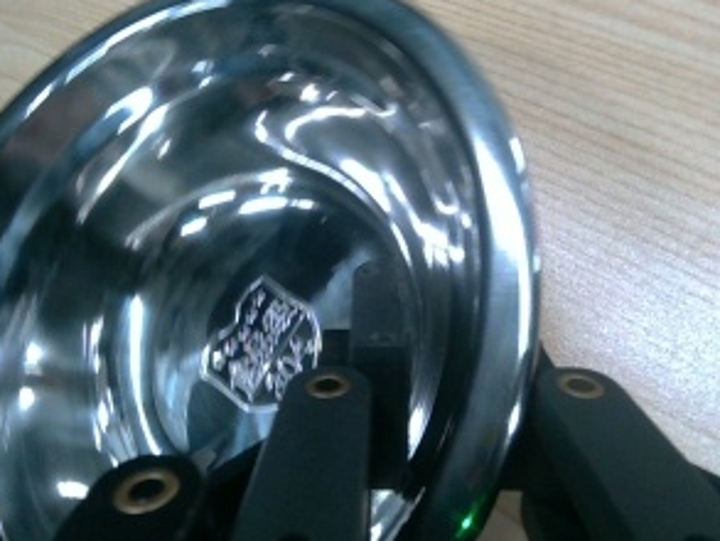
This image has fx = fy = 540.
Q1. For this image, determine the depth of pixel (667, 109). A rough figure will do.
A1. 11 cm

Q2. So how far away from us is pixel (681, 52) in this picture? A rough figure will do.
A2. 11 cm

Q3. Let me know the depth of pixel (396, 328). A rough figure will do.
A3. 8 cm

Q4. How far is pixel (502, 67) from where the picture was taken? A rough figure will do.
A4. 13 cm

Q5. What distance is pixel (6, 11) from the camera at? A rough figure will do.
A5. 25 cm

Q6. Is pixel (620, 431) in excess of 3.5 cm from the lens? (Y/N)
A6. Y

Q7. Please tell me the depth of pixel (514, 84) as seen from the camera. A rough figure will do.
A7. 13 cm

